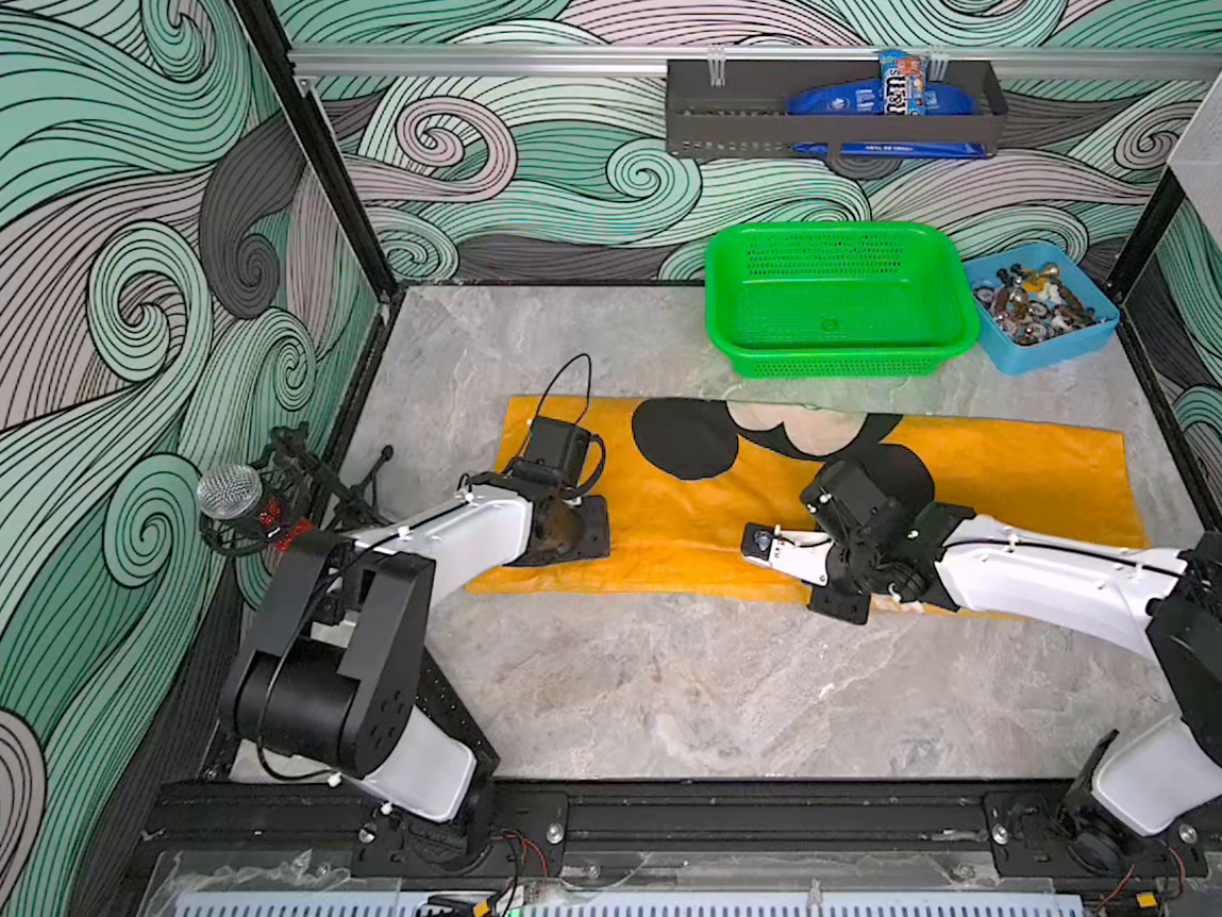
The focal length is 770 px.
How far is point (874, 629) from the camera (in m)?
0.882
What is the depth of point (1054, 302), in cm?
120.7
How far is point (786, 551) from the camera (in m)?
0.784
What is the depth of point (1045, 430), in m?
1.056
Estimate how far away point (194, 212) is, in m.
0.831
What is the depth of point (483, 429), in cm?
106.3
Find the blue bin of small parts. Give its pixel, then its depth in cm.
(1037, 306), 119.9 cm
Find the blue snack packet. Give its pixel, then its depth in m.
(904, 85), 0.915 m
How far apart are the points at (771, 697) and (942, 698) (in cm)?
18.5
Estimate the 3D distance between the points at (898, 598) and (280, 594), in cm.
45.4
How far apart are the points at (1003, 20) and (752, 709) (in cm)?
86.1
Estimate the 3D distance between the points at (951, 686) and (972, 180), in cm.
69.2
